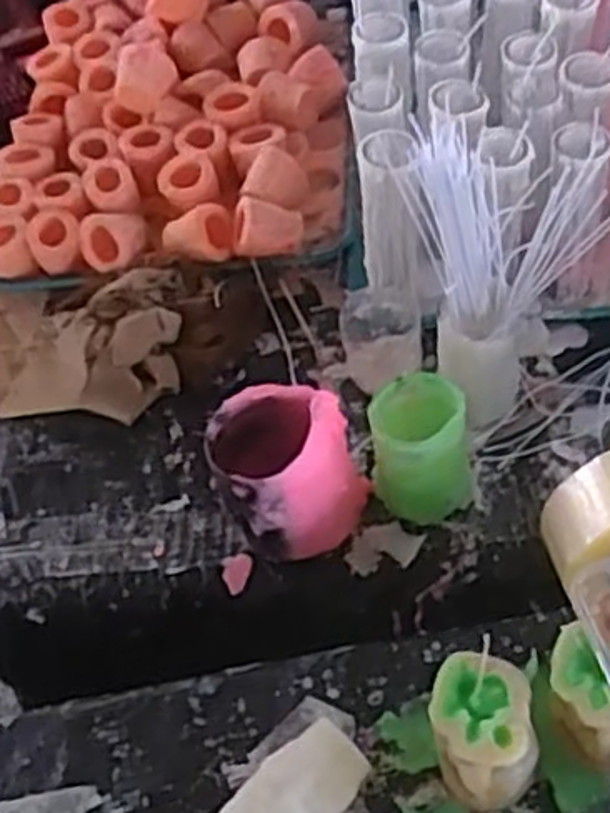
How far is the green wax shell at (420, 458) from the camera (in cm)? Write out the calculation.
Edge pixels: (411, 372), (430, 525)
Physical size: about 11.0 cm
Size in pixels = sqrt((430 - 411)^2 + (525 - 372)^2) = 154 px
Focal length: about 1010 px
Depth = focal length * physical size / size in pixels = 1010 * 11.0 / 154 = 72.1 cm
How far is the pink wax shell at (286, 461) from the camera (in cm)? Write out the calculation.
Edge pixels: (288, 384), (288, 561)
Physical size: about 12.4 cm
Size in pixels = 561 - 384 = 177 px
Depth = focal length * physical size / size in pixels = 1010 * 12.4 / 177 = 70.8 cm
